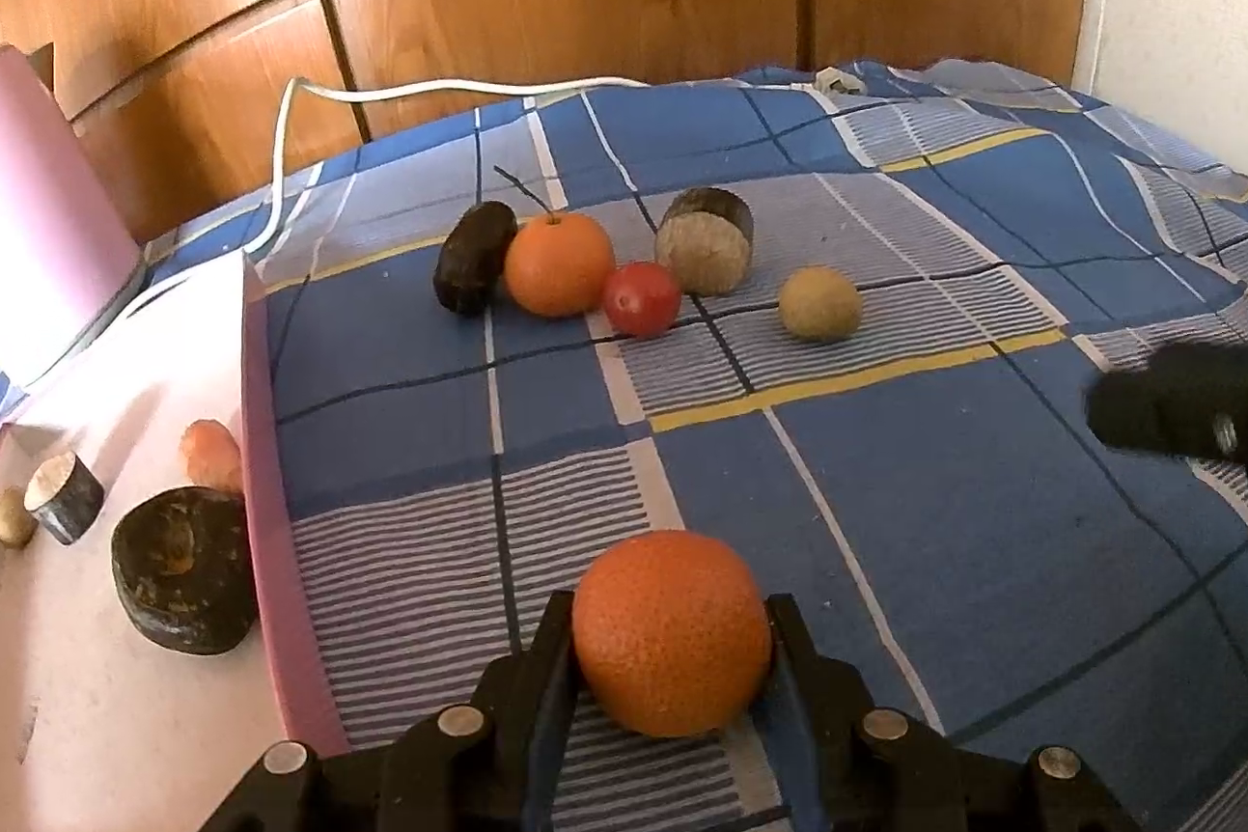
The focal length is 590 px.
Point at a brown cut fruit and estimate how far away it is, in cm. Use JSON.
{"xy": [705, 252], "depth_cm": 19.8}
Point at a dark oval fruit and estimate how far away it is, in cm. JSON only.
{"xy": [475, 255], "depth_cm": 19.4}
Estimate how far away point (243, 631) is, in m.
0.116
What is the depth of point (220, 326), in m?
0.221
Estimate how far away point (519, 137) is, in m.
0.338
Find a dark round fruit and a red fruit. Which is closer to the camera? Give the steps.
Dark round fruit: at (182, 571), depth ≈ 10.7 cm
Red fruit: at (642, 299), depth ≈ 18.4 cm
Depths: 10.7 < 18.4
Closer: dark round fruit
